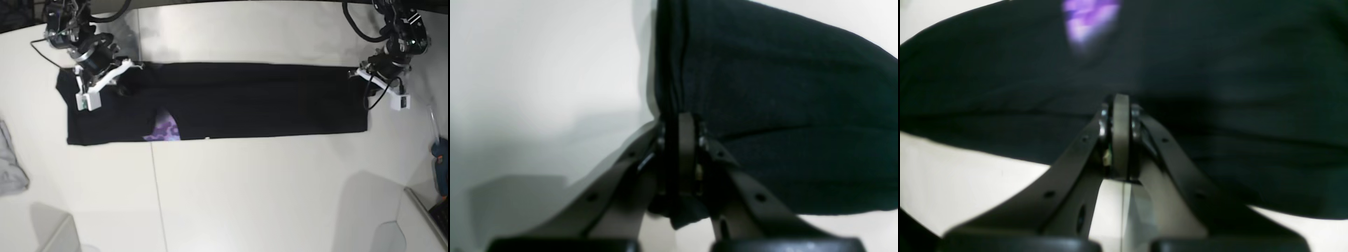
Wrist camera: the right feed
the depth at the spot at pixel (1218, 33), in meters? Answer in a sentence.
From the lens, the spot at pixel (1218, 33) is about 0.158 meters away.
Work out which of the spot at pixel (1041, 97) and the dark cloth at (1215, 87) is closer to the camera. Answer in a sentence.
For the spot at pixel (1041, 97) versus the dark cloth at (1215, 87), closer to the camera is the dark cloth at (1215, 87).
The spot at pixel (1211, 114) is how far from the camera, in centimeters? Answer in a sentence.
The spot at pixel (1211, 114) appears at a camera distance of 15.1 centimeters.
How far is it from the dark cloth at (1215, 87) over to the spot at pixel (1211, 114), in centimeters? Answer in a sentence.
Going straight from the dark cloth at (1215, 87) to the spot at pixel (1211, 114) covers 2.1 centimeters.
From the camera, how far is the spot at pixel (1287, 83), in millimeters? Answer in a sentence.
The spot at pixel (1287, 83) lies at roughly 145 millimeters from the camera.
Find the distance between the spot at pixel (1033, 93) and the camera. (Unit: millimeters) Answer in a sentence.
The camera sees the spot at pixel (1033, 93) at a depth of 183 millimeters.
